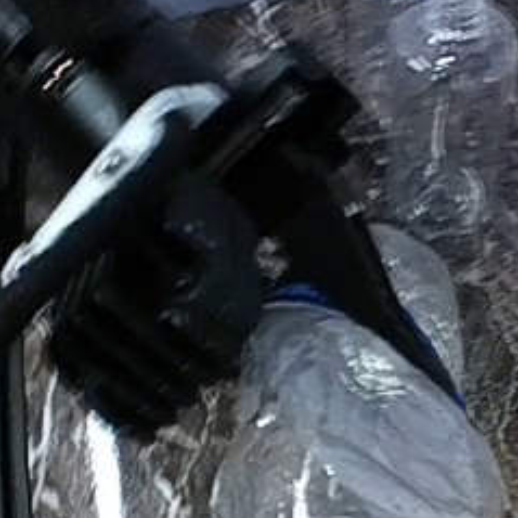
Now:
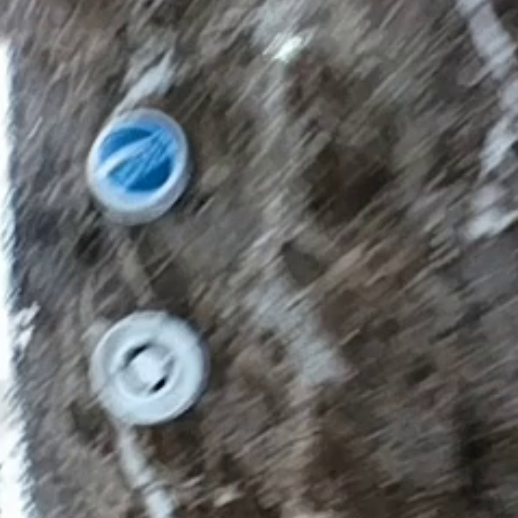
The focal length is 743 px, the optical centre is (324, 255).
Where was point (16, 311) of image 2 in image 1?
out of view
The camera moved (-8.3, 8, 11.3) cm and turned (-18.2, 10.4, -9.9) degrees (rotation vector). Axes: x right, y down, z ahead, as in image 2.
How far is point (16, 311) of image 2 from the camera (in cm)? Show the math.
In image 1: out of view, so can't triangulate
Depth: about 23.7 cm
